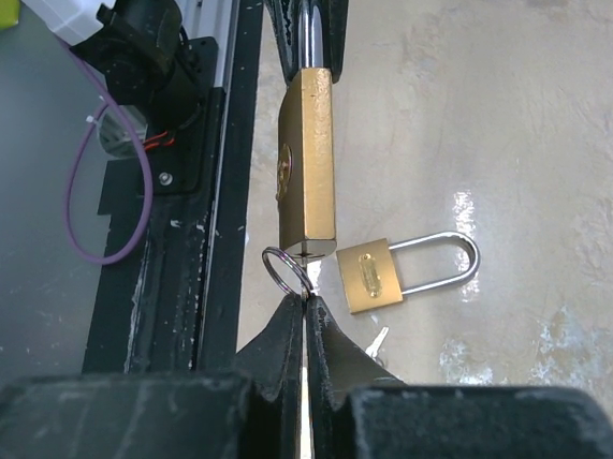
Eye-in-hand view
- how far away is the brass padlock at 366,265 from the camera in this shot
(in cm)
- 35.5 centimeters from the camera.
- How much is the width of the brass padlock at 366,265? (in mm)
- I'd put it at 46 millimeters.
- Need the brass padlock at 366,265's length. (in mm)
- It comes to about 114 millimeters.
